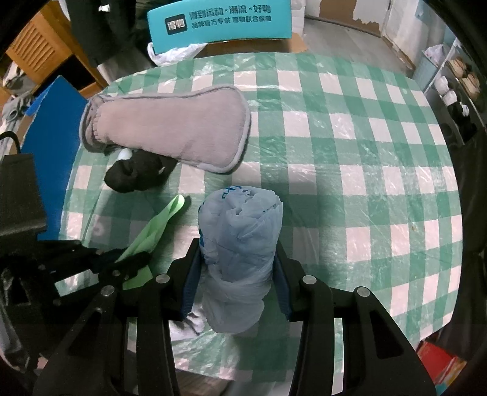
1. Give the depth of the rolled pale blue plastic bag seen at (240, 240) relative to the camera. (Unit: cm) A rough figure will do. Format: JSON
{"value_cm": 8}
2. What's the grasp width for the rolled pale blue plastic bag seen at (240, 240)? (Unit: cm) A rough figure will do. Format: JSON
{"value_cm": 4}
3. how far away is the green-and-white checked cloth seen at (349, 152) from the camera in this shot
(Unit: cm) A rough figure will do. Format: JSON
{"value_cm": 18}
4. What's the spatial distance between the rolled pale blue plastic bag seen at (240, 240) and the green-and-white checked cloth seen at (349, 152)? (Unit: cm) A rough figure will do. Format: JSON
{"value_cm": 18}
